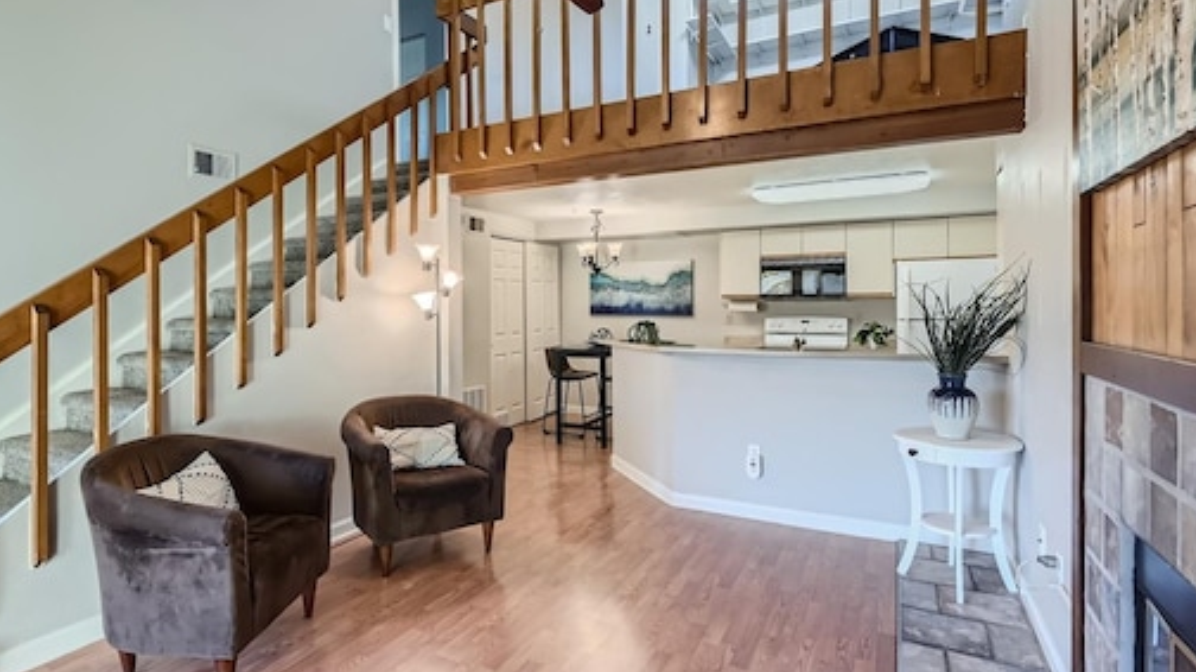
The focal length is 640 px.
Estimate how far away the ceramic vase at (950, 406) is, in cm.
289.5
